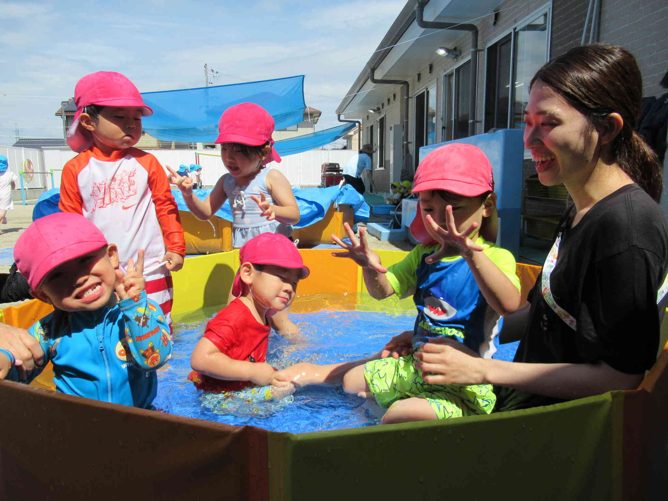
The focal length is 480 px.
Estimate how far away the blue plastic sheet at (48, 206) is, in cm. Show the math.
Edge pixels: (59, 188), (32, 221)
Real size ≈ 41.7 cm
Size in the image = √((59 - 32)² + (221 - 188)²) = 43 px
Depth = focal length · real size / size in the image = 480 · 41.7 / 43 = 465.5 cm
